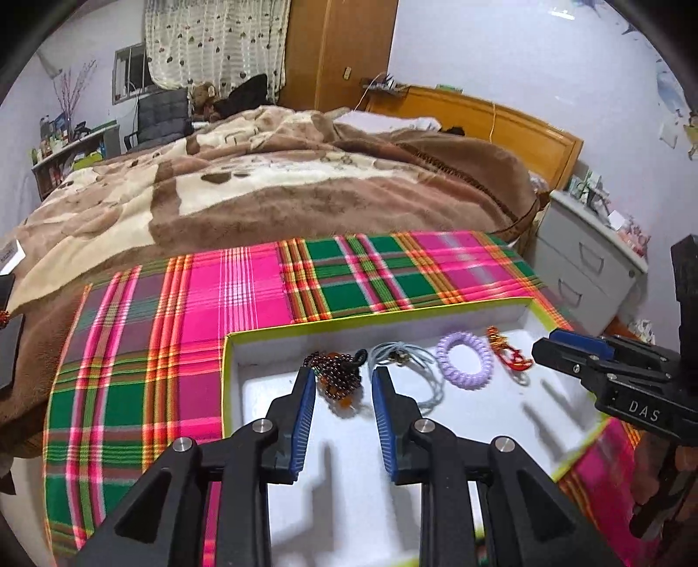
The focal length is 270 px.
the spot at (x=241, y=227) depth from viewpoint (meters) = 0.421
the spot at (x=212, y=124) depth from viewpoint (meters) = 0.958
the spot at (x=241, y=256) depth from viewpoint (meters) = 0.268
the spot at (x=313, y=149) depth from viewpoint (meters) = 0.829
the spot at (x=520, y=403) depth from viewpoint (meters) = 0.176
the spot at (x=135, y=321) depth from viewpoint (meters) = 0.188
